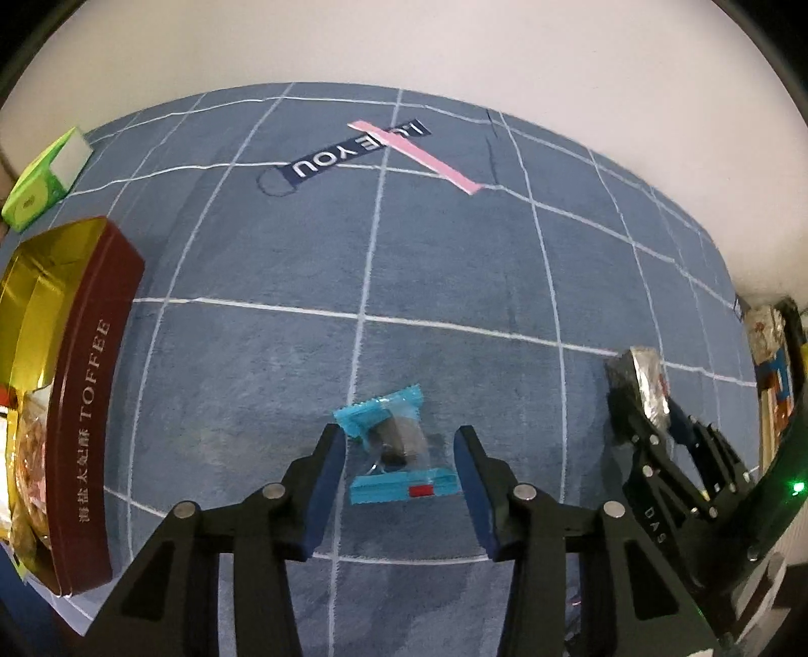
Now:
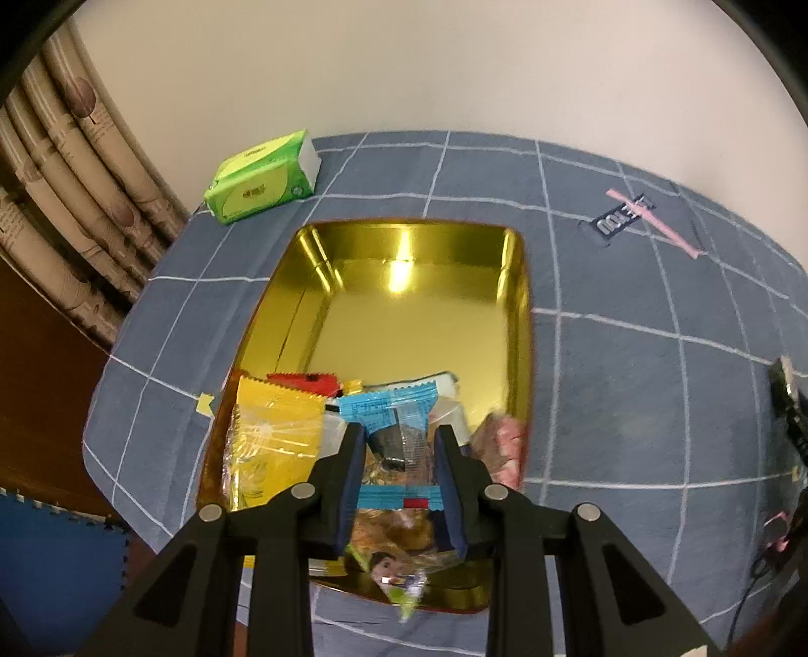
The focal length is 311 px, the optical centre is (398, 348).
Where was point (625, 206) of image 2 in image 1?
[365, 136]
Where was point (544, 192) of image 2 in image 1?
[245, 142]
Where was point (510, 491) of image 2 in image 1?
on the gripper
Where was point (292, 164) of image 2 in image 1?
[45, 173]
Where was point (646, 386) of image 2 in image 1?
[261, 399]
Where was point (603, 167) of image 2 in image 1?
[369, 97]
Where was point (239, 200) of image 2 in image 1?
[22, 211]
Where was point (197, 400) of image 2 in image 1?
out of view
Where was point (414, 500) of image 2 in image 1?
on the gripper
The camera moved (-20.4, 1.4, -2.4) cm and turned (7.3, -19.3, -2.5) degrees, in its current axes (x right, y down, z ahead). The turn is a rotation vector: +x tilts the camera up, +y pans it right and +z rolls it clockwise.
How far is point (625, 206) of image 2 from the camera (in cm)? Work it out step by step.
Match in image 1: (365, 136)
Lens distortion: too large to triangulate
Depth by eye: about 25.8 cm
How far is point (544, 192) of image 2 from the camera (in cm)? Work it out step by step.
Match in image 1: (245, 142)
Lens distortion: too large to triangulate
Depth by eye: about 27.8 cm
